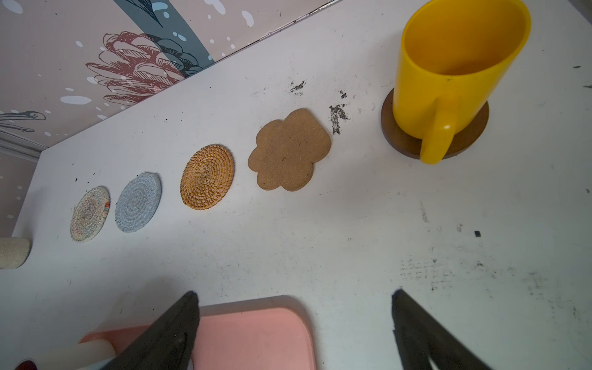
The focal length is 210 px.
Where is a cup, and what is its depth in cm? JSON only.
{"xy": [463, 41], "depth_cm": 19.4}
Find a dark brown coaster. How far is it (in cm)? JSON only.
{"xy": [408, 145], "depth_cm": 24.3}
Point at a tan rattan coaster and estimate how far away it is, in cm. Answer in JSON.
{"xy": [208, 174], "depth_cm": 34.5}
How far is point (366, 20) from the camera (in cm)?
33.6
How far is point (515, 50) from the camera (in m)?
0.141
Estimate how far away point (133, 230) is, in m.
0.366
